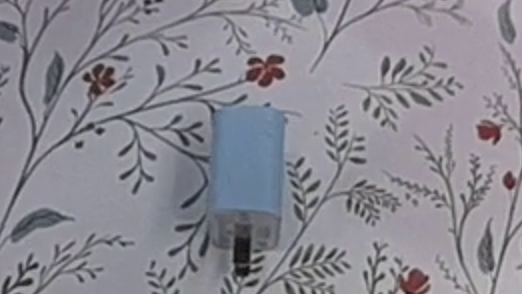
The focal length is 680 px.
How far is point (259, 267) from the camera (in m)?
0.270
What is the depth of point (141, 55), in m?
0.303
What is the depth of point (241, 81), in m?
0.299
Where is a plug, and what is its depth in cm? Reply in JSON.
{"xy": [247, 175], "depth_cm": 23.7}
